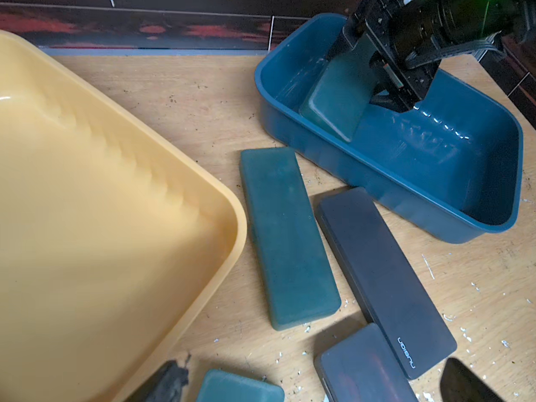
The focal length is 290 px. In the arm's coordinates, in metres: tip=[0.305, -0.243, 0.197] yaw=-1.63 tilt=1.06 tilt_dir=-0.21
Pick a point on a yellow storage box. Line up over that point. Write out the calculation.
Yellow storage box: pixel (18, 218)
Going straight down, the gripper lands at: (251, 395)
Gap right in the picture ≈ -0.223 m
Gap up in the picture ≈ 0.129 m
Picture right, in the arm's axes = (cos(yaw), sin(yaw)) = (cos(-1.63), sin(-1.63)) = (-0.059, -0.998)
Picture up, in the arm's axes = (-sin(yaw), cos(yaw)) = (0.998, -0.059)
Move = gap right × picture right + gap up × picture up = -0.223 × (-0.059, -0.998) + 0.129 × (0.998, -0.059) = (0.142, 0.215) m
New position = tip + move = (0.305, -0.243) + (0.142, 0.215) = (0.447, -0.028) m
Distance to move = √(0.142² + 0.215²) = 0.258 m
Lined up to begin with (within 0.02 m)? 0.258 ≥ 0.02, so no
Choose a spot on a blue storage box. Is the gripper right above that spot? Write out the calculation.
Blue storage box: pixel (473, 223)
Going straight down, the gripper lands at: (251, 395)
Gap right in the picture ≈ 0.211 m
Gap up in the picture ≈ 0.146 m
Picture right, in the arm's axes = (cos(yaw), sin(yaw)) = (cos(-1.63), sin(-1.63)) = (-0.059, -0.998)
Picture up, in the arm's axes = (-sin(yaw), cos(yaw)) = (0.998, -0.059)
Move = gap right × picture right + gap up × picture up = 0.211 × (-0.059, -0.998) + 0.146 × (0.998, -0.059) = (0.133, -0.219) m
New position = tip + move = (0.305, -0.243) + (0.133, -0.219) = (0.438, -0.462) m
Distance to move = √(0.133² + (-0.219)²) = 0.256 m
Lined up (within 0.02 m)? 0.256 ≥ 0.02, so no
